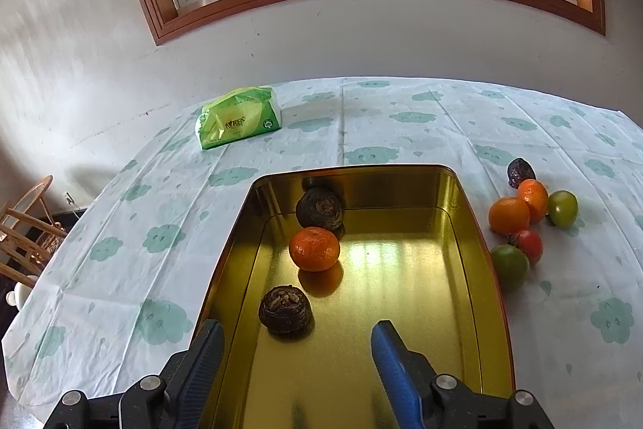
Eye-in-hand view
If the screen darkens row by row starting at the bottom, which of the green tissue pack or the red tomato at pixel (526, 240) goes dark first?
The red tomato

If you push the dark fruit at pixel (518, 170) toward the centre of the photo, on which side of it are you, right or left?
Right

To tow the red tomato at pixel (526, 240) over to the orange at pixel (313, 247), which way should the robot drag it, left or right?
Left

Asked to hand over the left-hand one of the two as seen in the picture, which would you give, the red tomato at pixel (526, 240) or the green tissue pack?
The green tissue pack

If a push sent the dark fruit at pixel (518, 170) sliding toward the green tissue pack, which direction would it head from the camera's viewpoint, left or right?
Left

